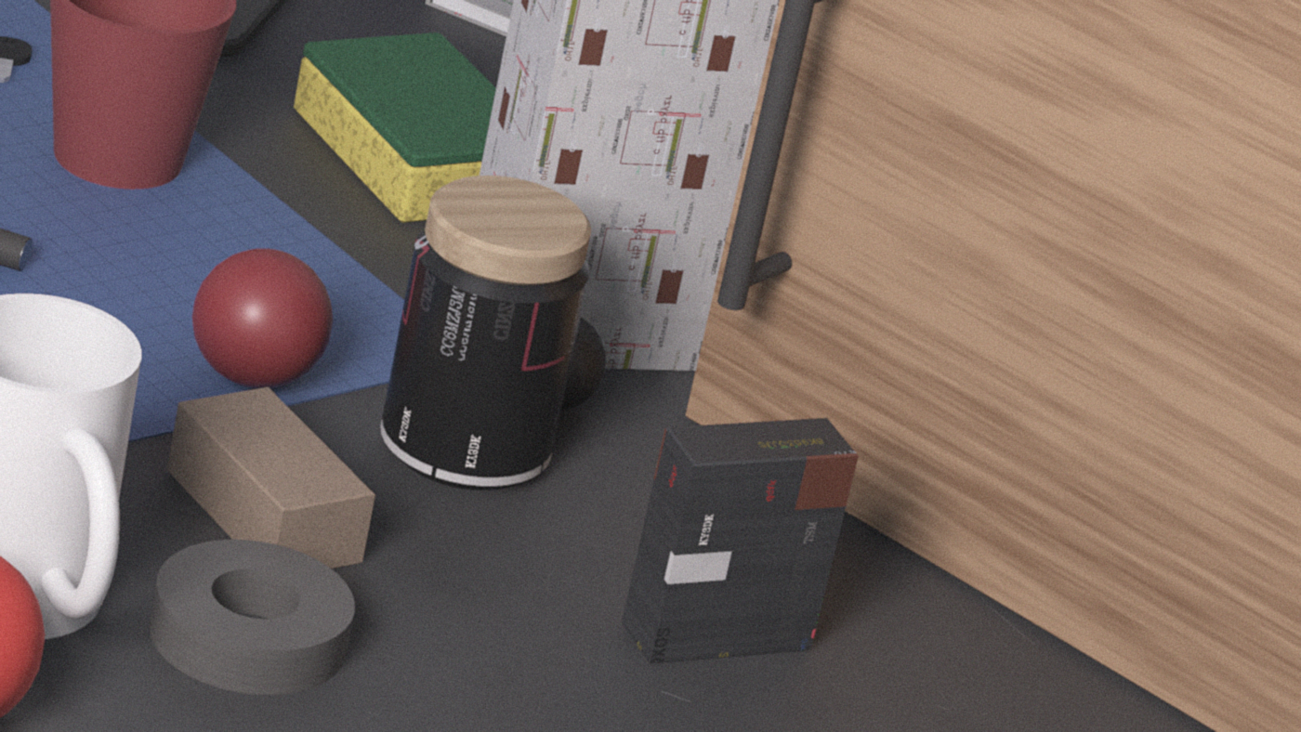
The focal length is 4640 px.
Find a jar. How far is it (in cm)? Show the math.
Position in the image: (487, 333)
Edges: (456, 486), (518, 178)
Apparent size = √((518 - 456)² + (486 - 178)²) = 314 px
Physical size ≈ 12.0 cm
Depth = focal length × physical size / apparent size = 4640 × 12.0 / 314 = 177.3 cm
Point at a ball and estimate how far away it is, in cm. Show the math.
Position in the image: (262, 318)
Edges: (204, 279), (320, 357)
Apparent size = √((320 - 204)² + (357 - 279)²) = 140 px
Physical size ≈ 5.4 cm
Depth = focal length × physical size / apparent size = 4640 × 5.4 / 140 = 179.0 cm
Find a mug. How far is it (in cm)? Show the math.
Position in the image: (63, 449)
Edges: (70, 300), (70, 632)
Apparent size = 632 - 300 = 332 px
Physical size ≈ 11.7 cm
Depth = focal length × physical size / apparent size = 4640 × 11.7 / 332 = 163.5 cm
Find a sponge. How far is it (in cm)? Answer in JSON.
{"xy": [398, 113], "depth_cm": 197.2}
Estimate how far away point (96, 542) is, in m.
1.58
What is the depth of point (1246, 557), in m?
1.70
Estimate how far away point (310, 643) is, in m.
1.63
